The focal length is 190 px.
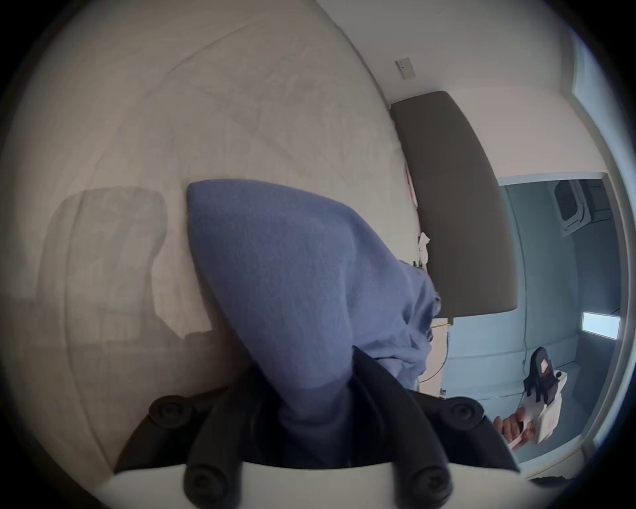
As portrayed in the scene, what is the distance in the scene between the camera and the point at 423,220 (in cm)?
86.7

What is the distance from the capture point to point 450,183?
2.585 feet

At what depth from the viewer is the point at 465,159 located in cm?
73.4

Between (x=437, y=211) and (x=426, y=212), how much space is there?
60mm

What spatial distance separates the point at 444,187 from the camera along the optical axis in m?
0.809

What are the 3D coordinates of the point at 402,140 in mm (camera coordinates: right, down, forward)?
(540, -738, 985)

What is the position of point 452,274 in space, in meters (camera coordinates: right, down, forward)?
(0.636, 0.092, 0.744)

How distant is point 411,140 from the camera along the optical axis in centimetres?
94.4

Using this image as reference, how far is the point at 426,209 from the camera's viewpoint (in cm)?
86.1

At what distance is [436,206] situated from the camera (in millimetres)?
832

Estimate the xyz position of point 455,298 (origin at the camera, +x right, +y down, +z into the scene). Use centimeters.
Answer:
(64.2, 20.3, 71.8)

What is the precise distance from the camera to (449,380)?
3099 mm

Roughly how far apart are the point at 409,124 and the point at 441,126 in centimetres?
21.4

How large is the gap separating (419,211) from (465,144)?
53.1cm

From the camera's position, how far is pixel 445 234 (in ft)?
2.593

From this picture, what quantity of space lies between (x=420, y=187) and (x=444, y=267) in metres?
0.453

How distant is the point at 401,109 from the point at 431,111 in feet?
0.731
